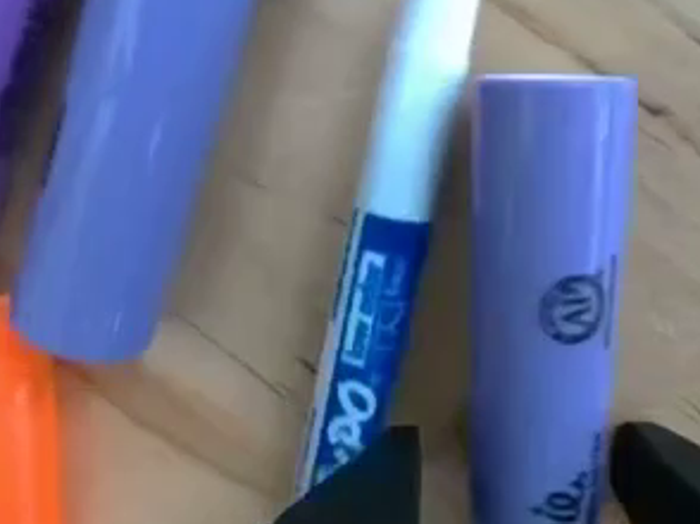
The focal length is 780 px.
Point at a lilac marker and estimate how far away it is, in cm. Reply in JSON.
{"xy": [551, 120], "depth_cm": 8.1}
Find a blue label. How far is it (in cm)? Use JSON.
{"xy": [370, 317], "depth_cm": 9.6}
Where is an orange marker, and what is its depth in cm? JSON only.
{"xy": [10, 382], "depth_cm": 10.3}
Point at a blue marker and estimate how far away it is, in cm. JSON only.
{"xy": [434, 34], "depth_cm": 8.9}
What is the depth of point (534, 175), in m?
0.083
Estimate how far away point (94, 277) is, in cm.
9.3
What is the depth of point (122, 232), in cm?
9.2
